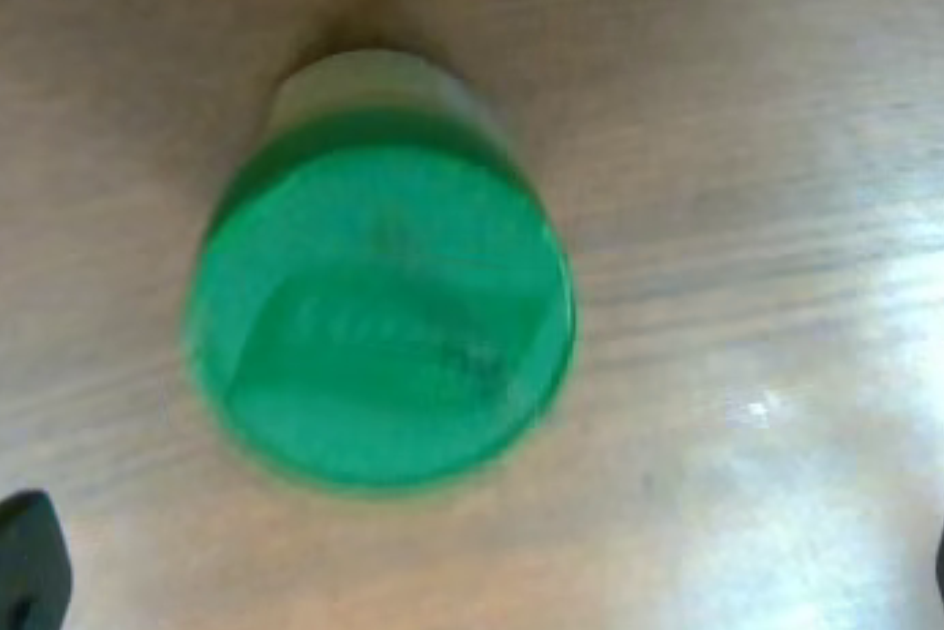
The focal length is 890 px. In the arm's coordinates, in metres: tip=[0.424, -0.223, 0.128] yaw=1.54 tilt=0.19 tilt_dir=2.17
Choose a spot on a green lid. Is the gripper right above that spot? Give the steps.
Green lid: pixel (383, 290)
Where the gripper would land: (456, 328)
Offset right in the picture ≈ -0.011 m
Offset up in the picture ≈ 0.007 m
Picture right, in the arm's axes = (cos(yaw), sin(yaw)) = (cos(1.54), sin(1.54)) = (0.031, 1.000)
Picture up, in the arm's axes = (-sin(yaw), cos(yaw)) = (-1.000, 0.031)
Move = offset right × picture right + offset up × picture up = -0.011 × (0.031, 1.000) + 0.007 × (-1.000, 0.031) = (-0.007, -0.011) m
New position = tip + move = (0.424, -0.223) + (-0.007, -0.011) = (0.417, -0.234) m
Length of the move = √((-0.007)² + (-0.011)²) = 0.013 m
Lined up (within 0.02 m)? 0.013 < 0.02, so yes
